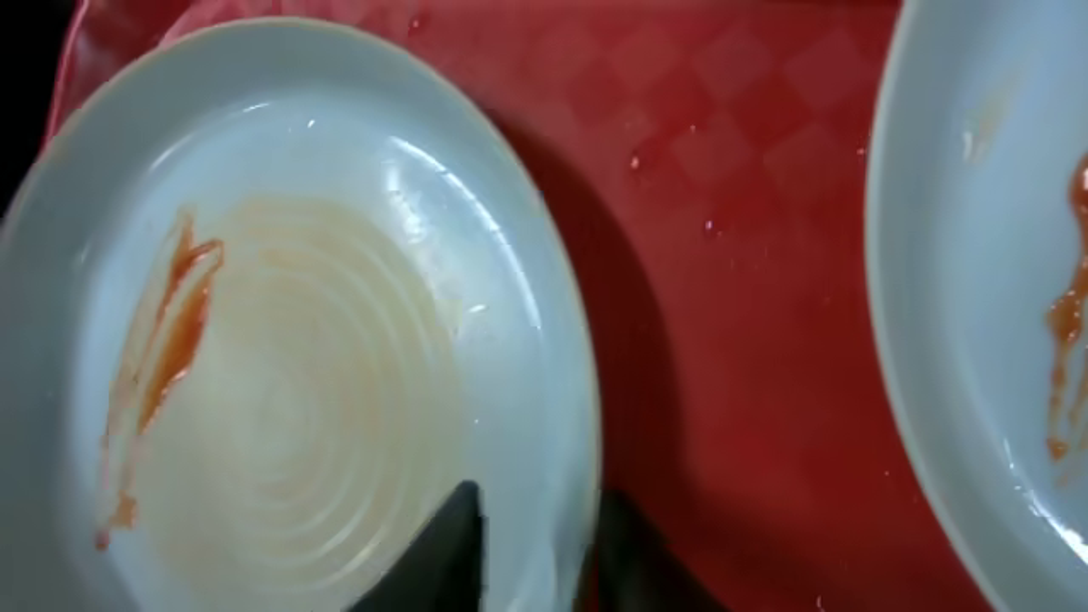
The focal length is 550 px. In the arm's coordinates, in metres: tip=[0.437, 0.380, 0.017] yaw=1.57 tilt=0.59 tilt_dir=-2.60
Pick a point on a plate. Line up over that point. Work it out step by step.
Plate: at (980, 136)
Spot straight below the gripper: (558, 489)
Error right in the picture: about 0.069 m
Error up in the picture: about 0.060 m
Picture right, in the arm's axes = (cos(yaw), sin(yaw)) = (cos(1.57), sin(1.57)) = (0.001, 1.000)
Picture up, in the arm's axes = (-sin(yaw), cos(yaw)) = (-1.000, 0.001)
Move = error right * picture right + error up * picture up = 0.069 * (0.001, 1.000) + 0.060 * (-1.000, 0.001) = (-0.060, 0.069) m
New position = tip + move = (0.437, 0.380) + (-0.060, 0.069) = (0.377, 0.449) m
Length of the move = sqrt((-0.060)^2 + 0.069^2) = 0.091 m
Already lined up (within 0.02 m)? 0.091 >= 0.02, so no
